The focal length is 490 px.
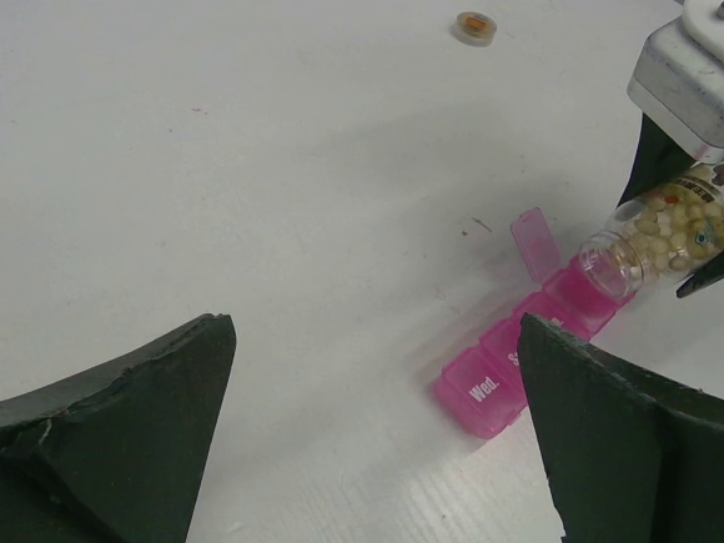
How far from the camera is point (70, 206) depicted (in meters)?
0.288

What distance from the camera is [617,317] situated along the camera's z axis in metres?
0.299

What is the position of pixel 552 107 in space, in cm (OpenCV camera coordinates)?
(16.5, -14.2, 41.8)

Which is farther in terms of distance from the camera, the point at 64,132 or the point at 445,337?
the point at 64,132

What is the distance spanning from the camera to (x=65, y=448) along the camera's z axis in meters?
0.072

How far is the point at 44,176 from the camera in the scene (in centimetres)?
29.8

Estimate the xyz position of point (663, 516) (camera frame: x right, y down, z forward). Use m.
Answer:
(0.045, 0.036, 0.072)

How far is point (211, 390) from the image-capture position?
0.438 feet

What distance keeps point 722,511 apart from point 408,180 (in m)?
0.296

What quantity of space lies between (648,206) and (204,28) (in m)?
0.367

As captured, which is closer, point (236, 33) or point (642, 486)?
point (642, 486)

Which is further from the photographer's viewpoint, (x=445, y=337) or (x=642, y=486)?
(x=445, y=337)

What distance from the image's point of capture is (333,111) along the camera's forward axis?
1.217ft

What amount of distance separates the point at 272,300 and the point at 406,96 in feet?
0.716

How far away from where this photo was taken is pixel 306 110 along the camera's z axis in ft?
1.205

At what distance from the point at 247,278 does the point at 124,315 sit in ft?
0.215

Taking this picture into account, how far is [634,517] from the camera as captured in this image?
80mm
